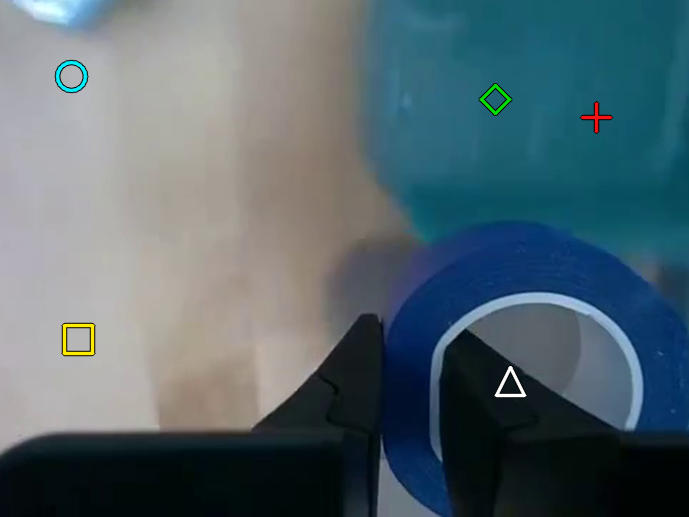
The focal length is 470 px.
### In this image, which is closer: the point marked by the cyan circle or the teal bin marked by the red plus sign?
The point marked by the cyan circle

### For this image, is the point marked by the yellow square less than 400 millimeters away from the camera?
Yes

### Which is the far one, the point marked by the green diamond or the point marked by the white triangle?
The point marked by the green diamond

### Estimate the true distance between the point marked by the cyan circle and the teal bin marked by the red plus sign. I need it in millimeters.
244 millimeters

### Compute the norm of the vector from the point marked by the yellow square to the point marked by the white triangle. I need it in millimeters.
204 millimeters

